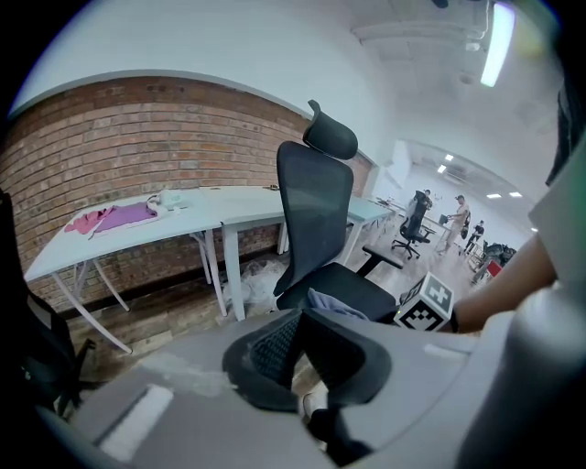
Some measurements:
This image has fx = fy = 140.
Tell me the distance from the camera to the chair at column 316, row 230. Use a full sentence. From the viewpoint of this photo, the chair at column 316, row 230 is 537 millimetres away.
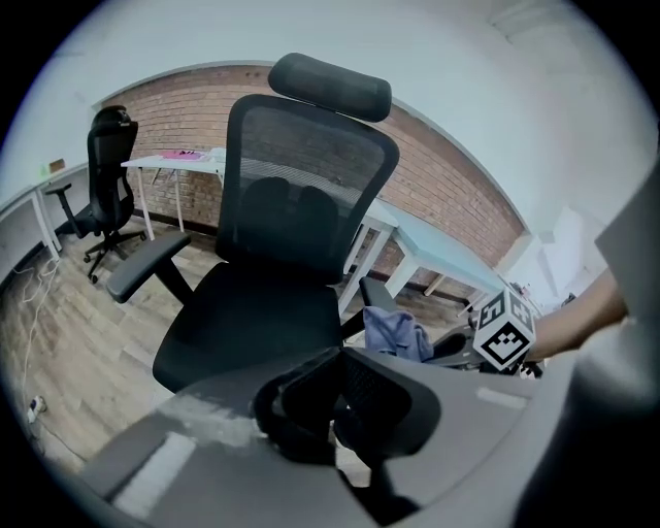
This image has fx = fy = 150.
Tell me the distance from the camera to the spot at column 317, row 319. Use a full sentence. From the viewpoint of this photo, the spot at column 317, row 319 is 482 millimetres away.
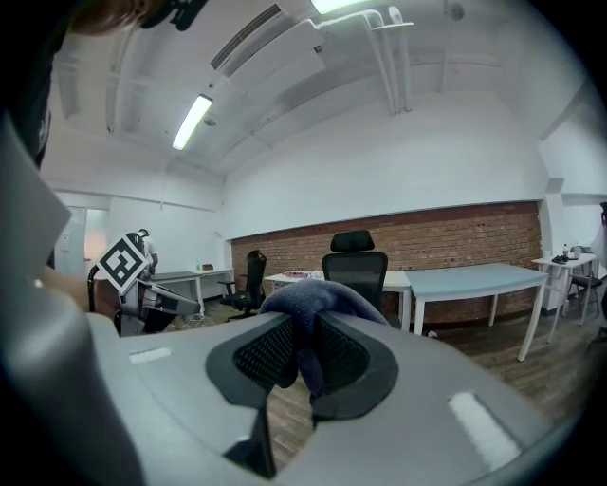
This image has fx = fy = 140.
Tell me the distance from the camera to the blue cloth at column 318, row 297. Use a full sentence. From the viewpoint of this photo, the blue cloth at column 318, row 297 is 102 millimetres away.
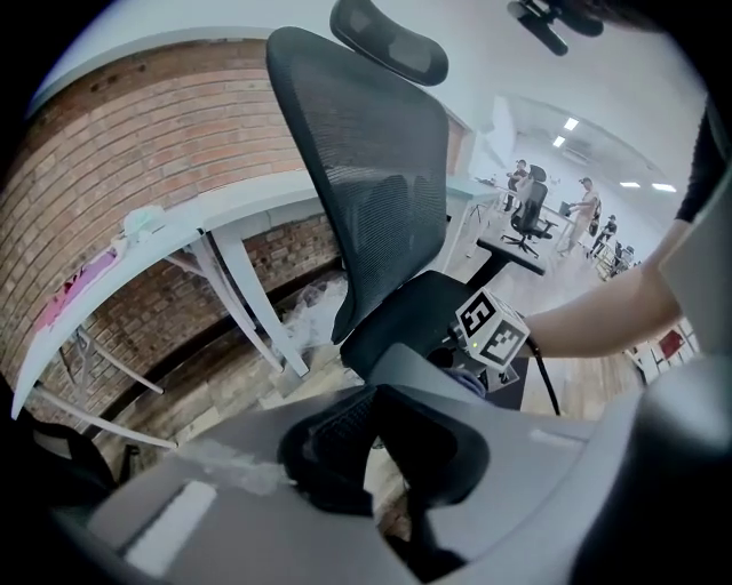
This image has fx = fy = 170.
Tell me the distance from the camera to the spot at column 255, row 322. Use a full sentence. From the viewpoint of this photo, the spot at column 255, row 322 is 917 millimetres away.
